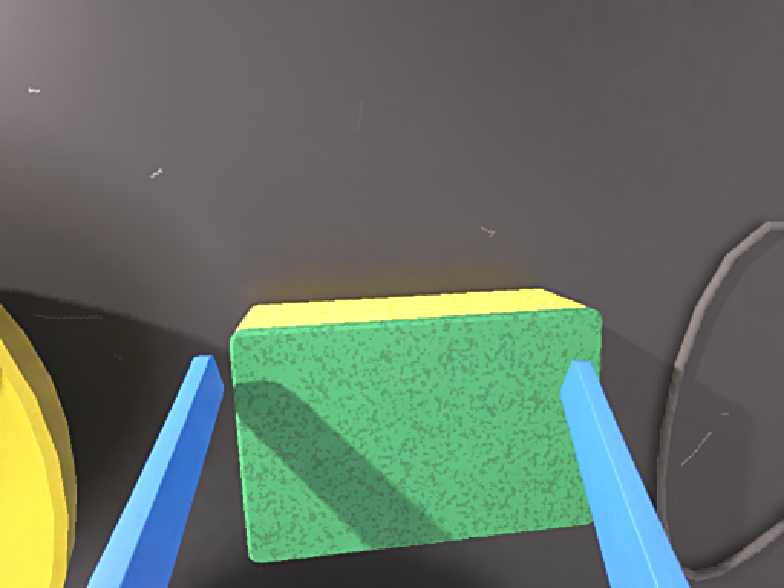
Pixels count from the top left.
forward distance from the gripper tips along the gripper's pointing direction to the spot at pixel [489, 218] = 2.6 in
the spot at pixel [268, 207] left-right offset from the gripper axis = Left by 1.6 in
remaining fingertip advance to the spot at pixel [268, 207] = 2.3 in
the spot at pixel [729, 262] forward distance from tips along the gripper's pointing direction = 2.6 in
